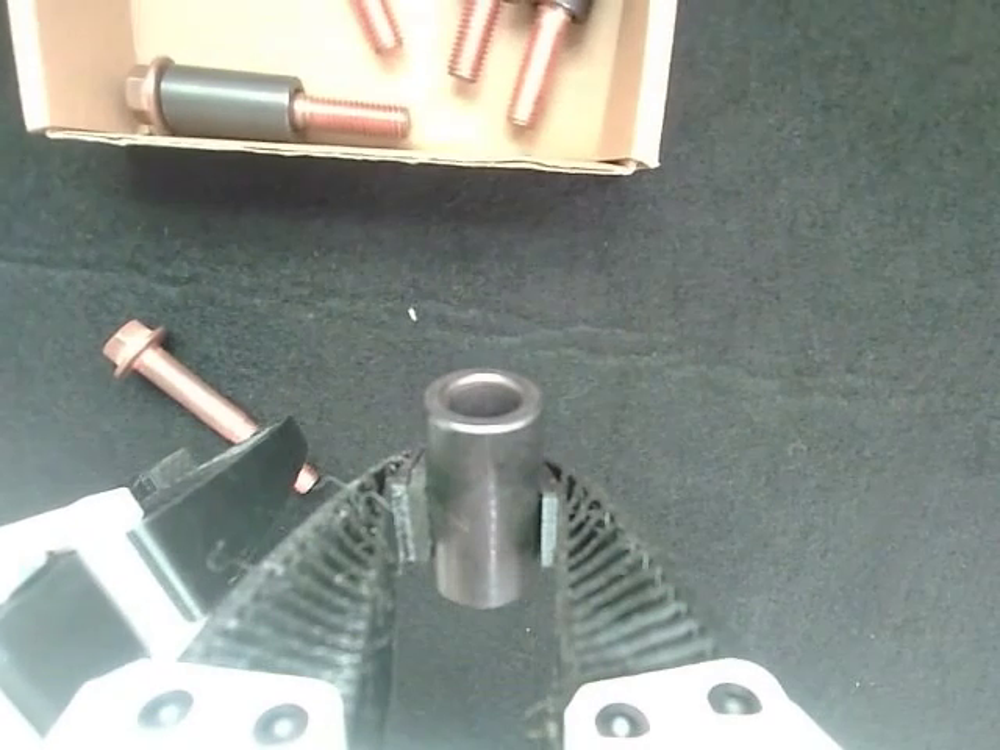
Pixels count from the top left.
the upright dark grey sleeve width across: 2 centimetres
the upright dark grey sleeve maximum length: 4 centimetres
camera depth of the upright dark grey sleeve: 11 centimetres
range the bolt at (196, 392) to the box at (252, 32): 11 centimetres
